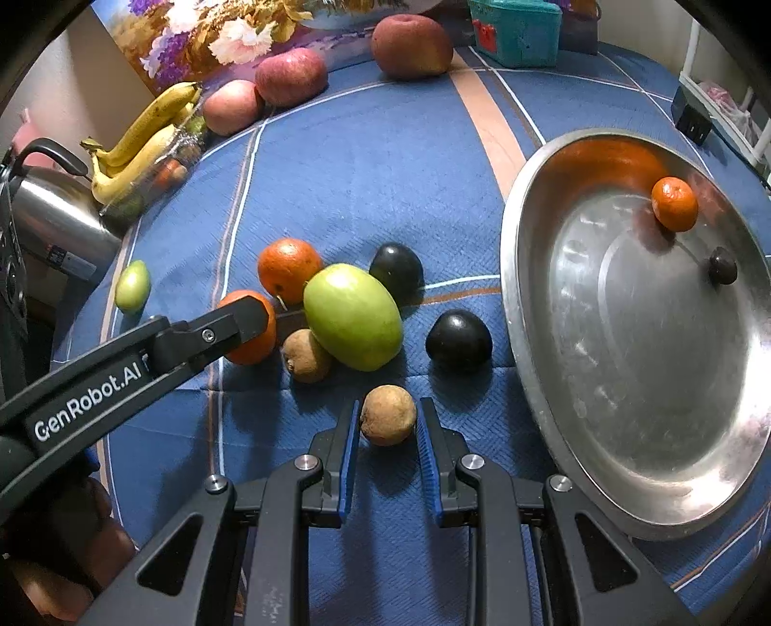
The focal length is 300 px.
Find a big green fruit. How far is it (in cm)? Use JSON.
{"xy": [352, 314], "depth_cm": 12.1}
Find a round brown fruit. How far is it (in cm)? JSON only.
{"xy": [306, 359], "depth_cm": 13.7}
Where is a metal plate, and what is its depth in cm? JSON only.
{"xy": [622, 355], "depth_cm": 11.7}
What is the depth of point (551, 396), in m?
0.10
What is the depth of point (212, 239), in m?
0.21
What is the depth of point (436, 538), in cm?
11.8
